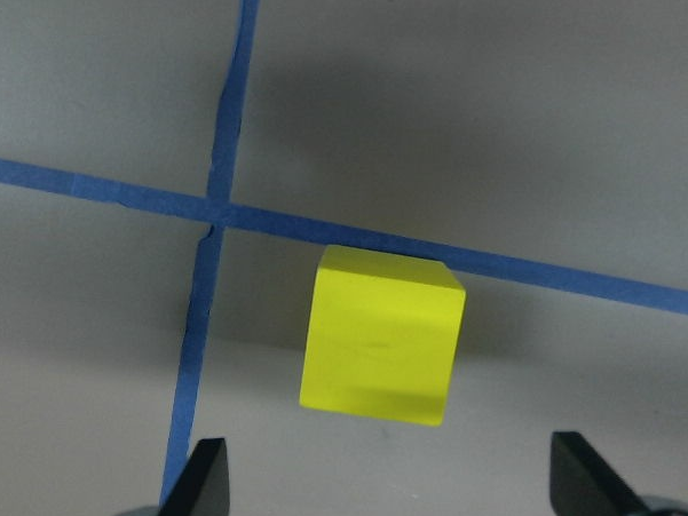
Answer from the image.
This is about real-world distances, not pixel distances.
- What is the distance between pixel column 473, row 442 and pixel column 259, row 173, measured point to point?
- 14.5cm
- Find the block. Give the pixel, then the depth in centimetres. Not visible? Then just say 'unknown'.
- column 382, row 334, 16.5cm
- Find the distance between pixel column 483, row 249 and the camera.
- 21.4cm
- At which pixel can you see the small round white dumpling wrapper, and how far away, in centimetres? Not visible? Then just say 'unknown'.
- unknown
